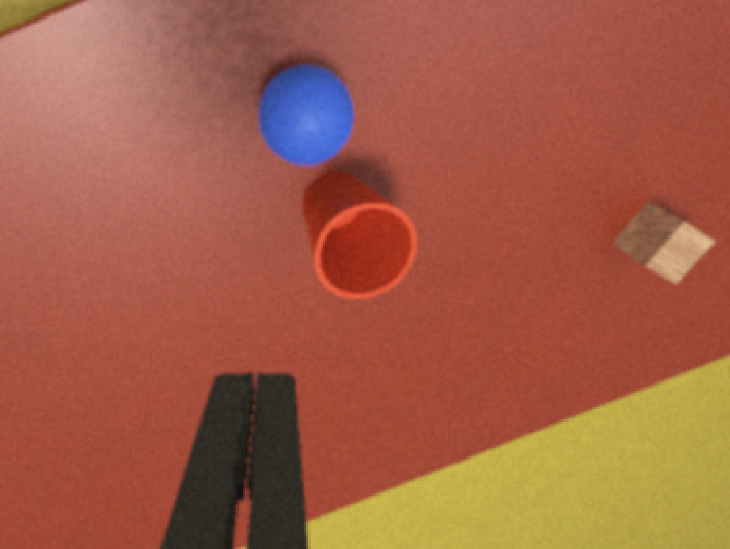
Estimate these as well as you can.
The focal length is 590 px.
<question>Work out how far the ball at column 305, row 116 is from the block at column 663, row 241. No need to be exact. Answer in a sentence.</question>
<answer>It's about 316mm.</answer>
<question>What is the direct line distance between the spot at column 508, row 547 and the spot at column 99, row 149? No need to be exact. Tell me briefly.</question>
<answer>Just about 1987mm.</answer>
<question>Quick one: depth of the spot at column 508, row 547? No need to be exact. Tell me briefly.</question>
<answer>Close to 1967mm.</answer>
